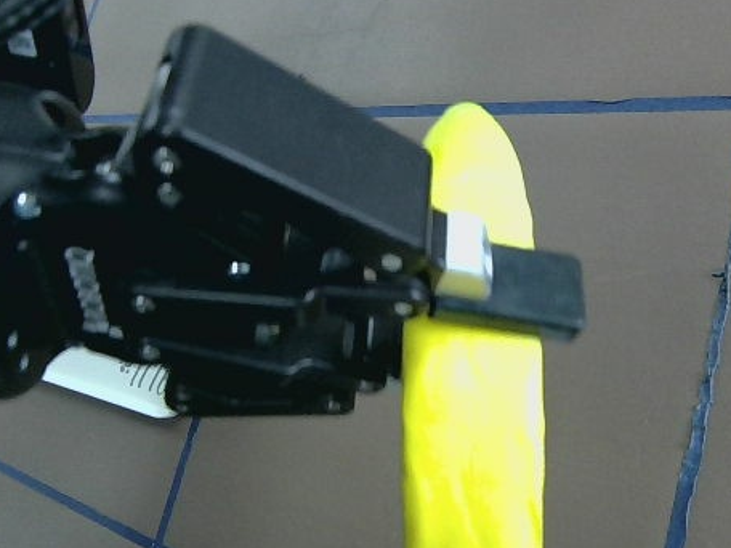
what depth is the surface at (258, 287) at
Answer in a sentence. From the lens, the surface at (258, 287) is about 0.170 m away.
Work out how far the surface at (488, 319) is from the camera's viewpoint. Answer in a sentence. The range from the camera to the surface at (488, 319) is 0.178 m.
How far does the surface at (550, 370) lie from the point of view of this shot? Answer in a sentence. The camera is separated from the surface at (550, 370) by 0.471 m.
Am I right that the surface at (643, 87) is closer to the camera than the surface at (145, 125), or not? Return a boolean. false
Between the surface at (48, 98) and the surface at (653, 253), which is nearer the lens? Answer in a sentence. Between the surface at (48, 98) and the surface at (653, 253), the nearer to the camera turns out to be the surface at (48, 98).
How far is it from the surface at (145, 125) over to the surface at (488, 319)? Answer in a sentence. Between the surface at (145, 125) and the surface at (488, 319), the distance is 0.089 m.
